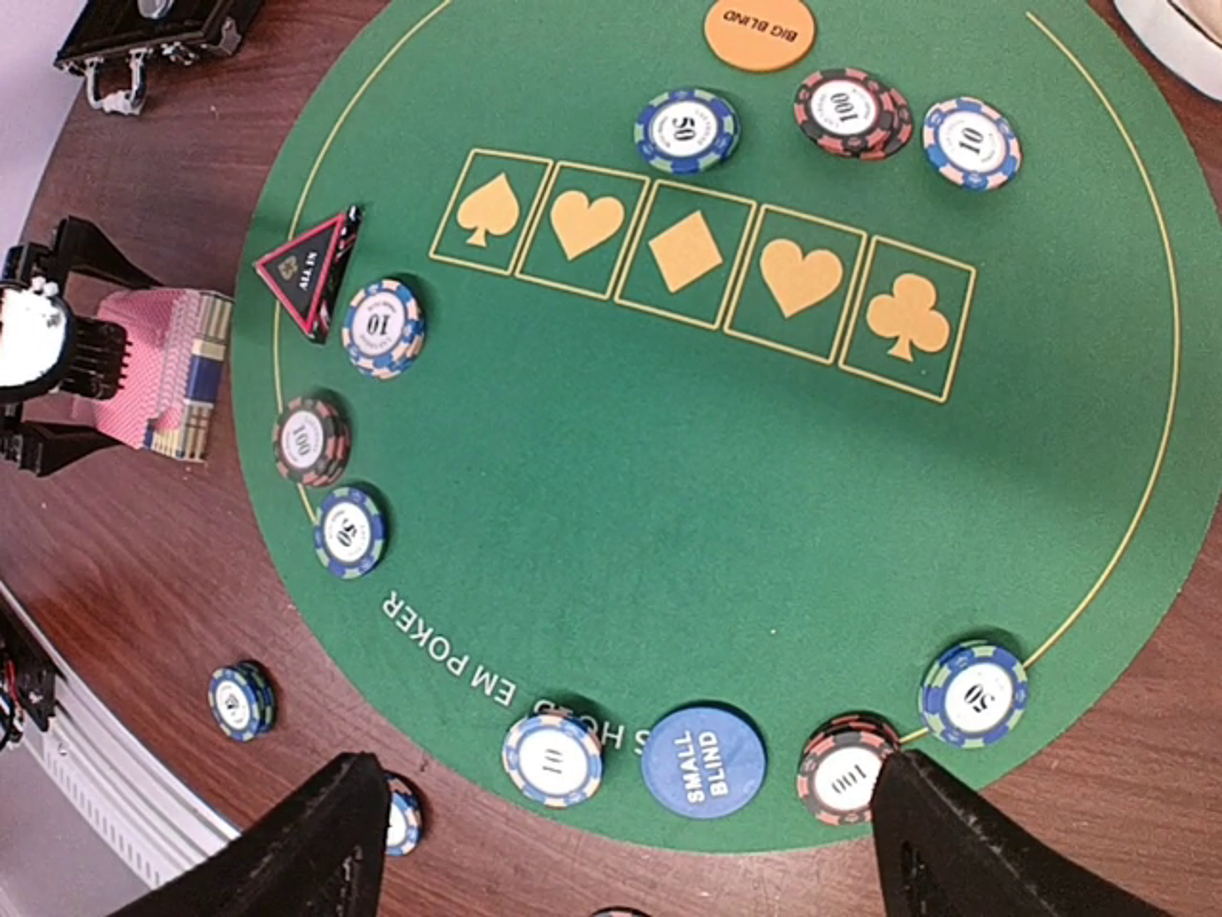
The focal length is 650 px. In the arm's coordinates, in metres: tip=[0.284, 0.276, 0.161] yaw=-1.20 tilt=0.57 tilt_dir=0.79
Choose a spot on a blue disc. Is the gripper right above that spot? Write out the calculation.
Blue disc: pixel (701, 759)
Spot straight below the gripper: (731, 635)
Offset right in the picture ~ -0.012 m
Offset up in the picture ~ -0.049 m
Picture right, in the arm's axes = (cos(yaw), sin(yaw)) = (cos(-1.20), sin(-1.20)) = (0.362, -0.932)
Picture up, in the arm's axes = (-sin(yaw), cos(yaw)) = (0.932, 0.362)
Move = offset right * picture right + offset up * picture up = -0.012 * (0.362, -0.932) + (-0.049) * (0.932, 0.362) = (-0.050, -0.007) m
Goal = tip + move = (0.284, 0.276) + (-0.050, -0.007) = (0.234, 0.269) m
Length of the move = sqrt((-0.050)**2 + (-0.007)**2) = 0.050 m
Lined up (within 0.02 m)? 0.050 >= 0.02, so no
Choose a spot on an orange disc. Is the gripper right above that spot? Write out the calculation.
Orange disc: pixel (760, 37)
Spot straight below the gripper: (731, 635)
Offset right in the picture ~ 0.030 m
Offset up in the picture ~ 0.250 m
Picture right, in the arm's axes = (cos(yaw), sin(yaw)) = (cos(-1.20), sin(-1.20)) = (0.362, -0.932)
Picture up, in the arm's axes = (-sin(yaw), cos(yaw)) = (0.932, 0.362)
Move = offset right * picture right + offset up * picture up = 0.030 * (0.362, -0.932) + 0.250 * (0.932, 0.362) = (0.244, 0.063) m
Goal = tip + move = (0.284, 0.276) + (0.244, 0.063) = (0.528, 0.339) m
Length of the move = sqrt(0.244**2 + 0.063**2) = 0.252 m
Lined up (within 0.02 m)? 0.252 >= 0.02, so no
